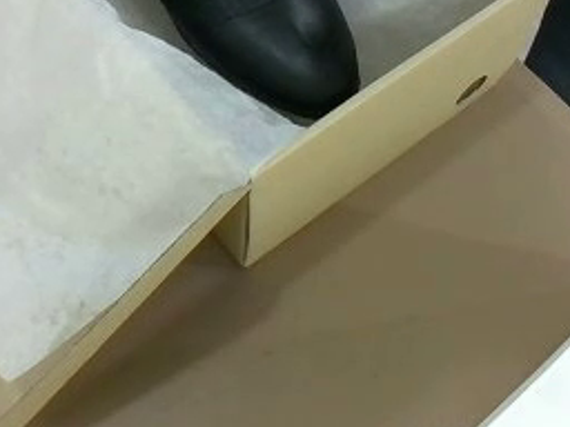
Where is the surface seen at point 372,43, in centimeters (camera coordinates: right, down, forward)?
(5.3, -10.1, 47.0)

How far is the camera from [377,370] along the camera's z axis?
433mm

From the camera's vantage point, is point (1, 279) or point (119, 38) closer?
point (119, 38)

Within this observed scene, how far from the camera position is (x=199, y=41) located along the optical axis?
16.53 inches

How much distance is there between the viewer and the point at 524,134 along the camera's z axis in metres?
0.50

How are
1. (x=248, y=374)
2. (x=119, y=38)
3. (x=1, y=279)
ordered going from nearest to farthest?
1. (x=119, y=38)
2. (x=1, y=279)
3. (x=248, y=374)

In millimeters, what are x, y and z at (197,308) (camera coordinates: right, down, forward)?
(-48, 52, 441)

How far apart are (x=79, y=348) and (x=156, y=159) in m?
0.10

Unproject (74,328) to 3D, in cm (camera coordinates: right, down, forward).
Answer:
(-10.0, 5.5, 37.3)

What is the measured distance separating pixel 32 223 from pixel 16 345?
0.207ft

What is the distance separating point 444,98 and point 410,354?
0.482 ft

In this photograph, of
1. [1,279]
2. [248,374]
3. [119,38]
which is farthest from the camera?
[248,374]

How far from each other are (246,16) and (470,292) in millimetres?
200

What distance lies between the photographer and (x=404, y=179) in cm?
48.2

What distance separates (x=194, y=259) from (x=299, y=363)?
84 mm

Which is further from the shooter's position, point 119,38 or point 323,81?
point 323,81

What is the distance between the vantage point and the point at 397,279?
17.96 inches

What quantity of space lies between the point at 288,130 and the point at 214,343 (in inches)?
4.85

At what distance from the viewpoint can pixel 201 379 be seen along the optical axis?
0.42m

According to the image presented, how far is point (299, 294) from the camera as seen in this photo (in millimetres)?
448

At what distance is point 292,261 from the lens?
456 mm

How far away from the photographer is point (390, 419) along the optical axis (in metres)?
0.42
